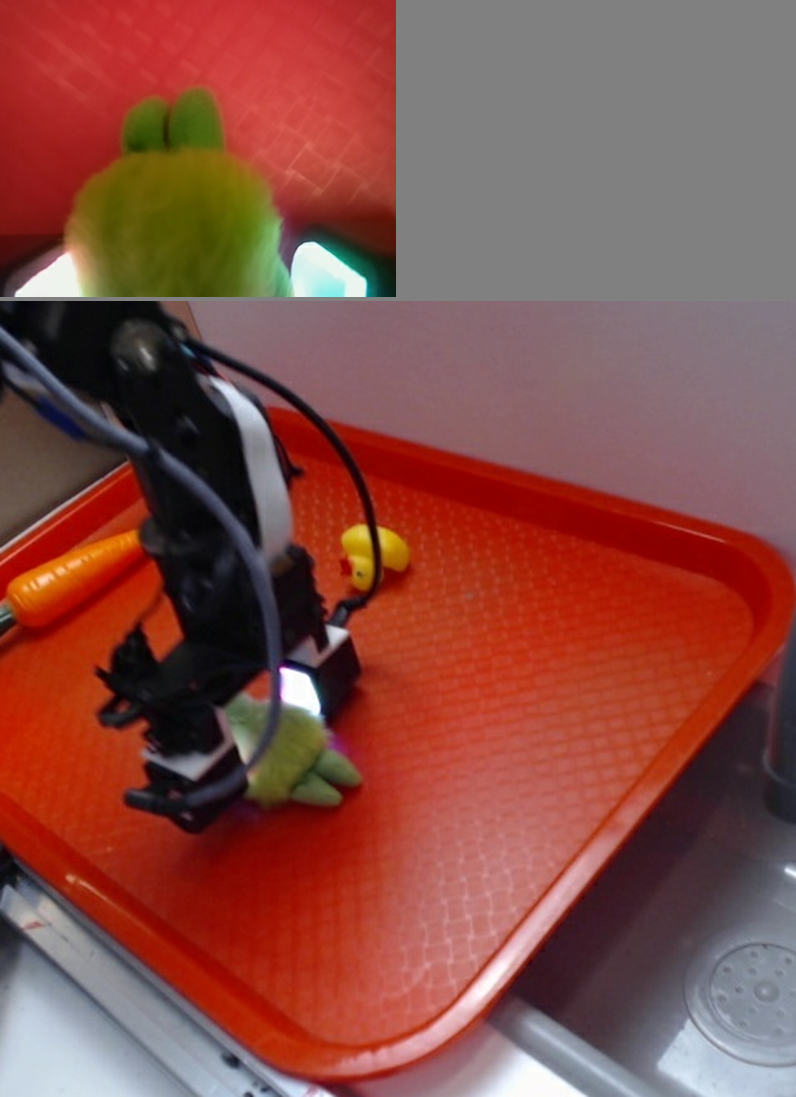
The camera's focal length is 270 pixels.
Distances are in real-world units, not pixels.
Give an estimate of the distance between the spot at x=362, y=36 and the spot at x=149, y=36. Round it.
6 cm.
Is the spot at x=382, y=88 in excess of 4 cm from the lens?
Yep.
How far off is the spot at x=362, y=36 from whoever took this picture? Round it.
8 cm.
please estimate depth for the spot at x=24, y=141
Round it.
8 cm.
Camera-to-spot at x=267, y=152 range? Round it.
8 cm.
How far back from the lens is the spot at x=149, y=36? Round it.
8 cm.
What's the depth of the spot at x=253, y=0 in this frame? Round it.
8 cm.
